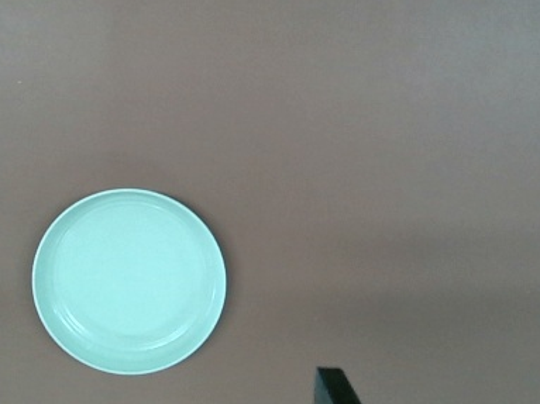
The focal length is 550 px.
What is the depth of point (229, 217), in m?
0.57
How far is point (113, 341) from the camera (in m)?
0.58
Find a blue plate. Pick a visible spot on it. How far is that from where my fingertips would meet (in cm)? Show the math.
Where the fingertips would meet: pixel (159, 379), depth ≈ 16.4 cm
Blue plate: pixel (127, 270), depth ≈ 57.7 cm
Forward = object depth − fingertip depth = 57.7 − 16.4 = 41.3 cm
Right of the fingertips ≈ -6.1 cm
Down from the fingertips ≈ 3.5 cm
Straight-line distance = √(forward² + right² + down²) = √(41.3² + (-6.1)² + 3.5²) = 41.9 cm
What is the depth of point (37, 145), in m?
0.57
